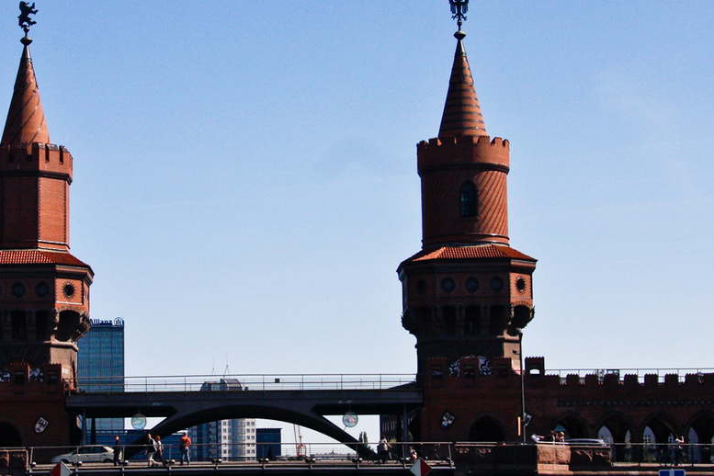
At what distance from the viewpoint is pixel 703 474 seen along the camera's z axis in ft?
264

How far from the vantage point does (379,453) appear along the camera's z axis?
261 ft

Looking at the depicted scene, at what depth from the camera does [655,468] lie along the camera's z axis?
264 feet

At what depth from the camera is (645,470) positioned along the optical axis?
7983cm

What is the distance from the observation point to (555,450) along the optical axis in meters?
78.6

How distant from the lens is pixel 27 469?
7692cm

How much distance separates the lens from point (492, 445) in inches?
3085
